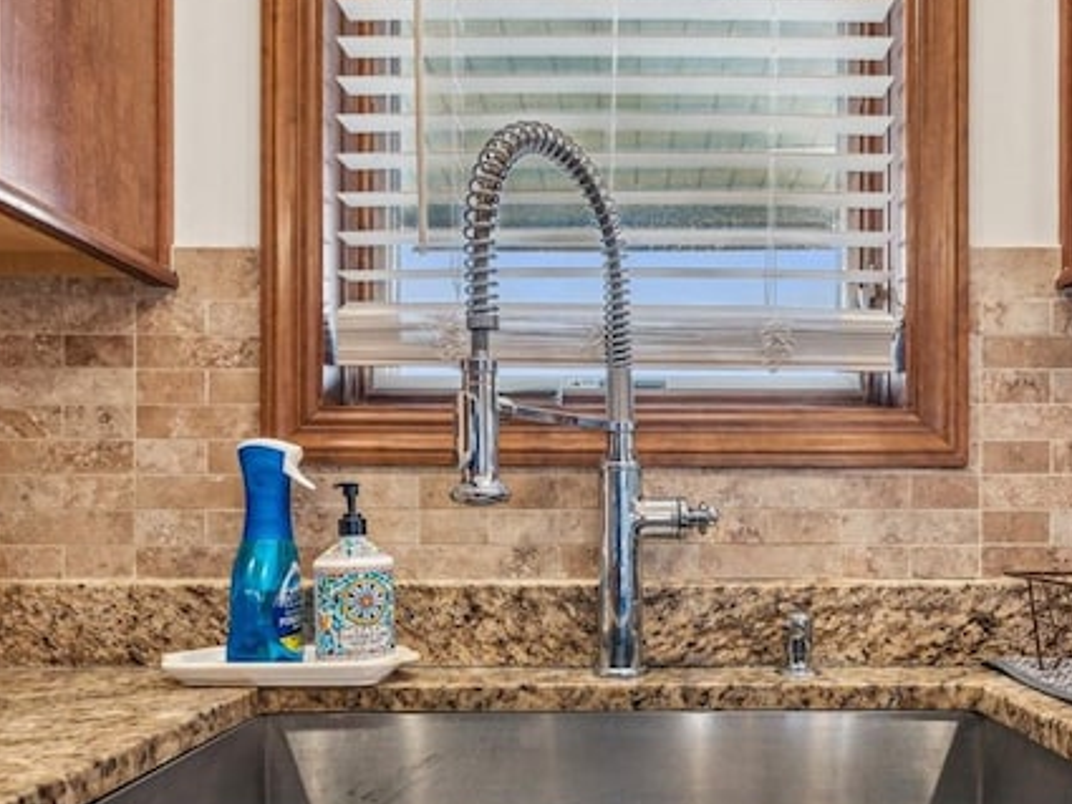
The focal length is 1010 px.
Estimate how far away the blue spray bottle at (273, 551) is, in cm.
106.2
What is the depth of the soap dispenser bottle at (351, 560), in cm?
104.7
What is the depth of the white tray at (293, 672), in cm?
102.8
